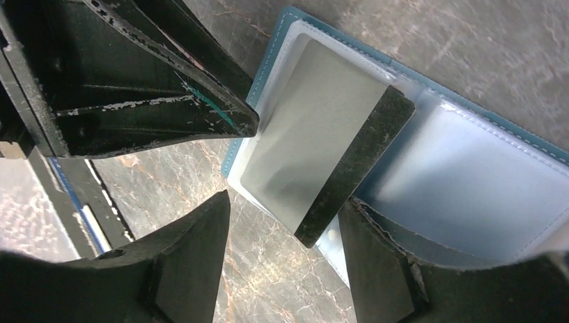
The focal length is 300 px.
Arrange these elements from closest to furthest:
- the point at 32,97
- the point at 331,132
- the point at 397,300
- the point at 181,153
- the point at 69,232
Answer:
the point at 397,300 < the point at 32,97 < the point at 331,132 < the point at 181,153 < the point at 69,232

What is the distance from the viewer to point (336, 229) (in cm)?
15.1

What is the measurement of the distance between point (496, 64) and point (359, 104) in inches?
2.02

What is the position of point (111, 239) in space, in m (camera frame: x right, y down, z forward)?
(-0.175, 0.079, 0.303)

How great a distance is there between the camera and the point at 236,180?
0.182 metres

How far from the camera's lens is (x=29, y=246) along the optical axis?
0.435m

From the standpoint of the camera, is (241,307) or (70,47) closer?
(70,47)

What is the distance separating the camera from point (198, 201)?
218 millimetres

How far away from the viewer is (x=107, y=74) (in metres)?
0.112

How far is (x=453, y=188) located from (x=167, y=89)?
4.82 inches

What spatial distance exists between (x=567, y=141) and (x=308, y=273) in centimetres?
13.5

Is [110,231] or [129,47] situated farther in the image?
[110,231]

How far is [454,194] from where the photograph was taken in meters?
0.122

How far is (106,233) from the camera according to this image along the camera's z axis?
305 mm

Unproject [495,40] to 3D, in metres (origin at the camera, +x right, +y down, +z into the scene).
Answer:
(0.077, -0.044, 0.109)

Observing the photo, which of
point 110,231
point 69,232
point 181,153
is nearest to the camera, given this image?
point 181,153

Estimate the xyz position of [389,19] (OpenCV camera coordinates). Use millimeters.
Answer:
(44, -60, 126)

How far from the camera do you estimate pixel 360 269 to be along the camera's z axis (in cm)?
10.7

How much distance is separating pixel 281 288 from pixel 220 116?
0.119m

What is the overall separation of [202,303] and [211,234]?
2.3 cm

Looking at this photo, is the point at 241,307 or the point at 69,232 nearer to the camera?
the point at 241,307

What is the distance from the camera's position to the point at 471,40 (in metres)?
0.113

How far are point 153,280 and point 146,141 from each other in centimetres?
8.1
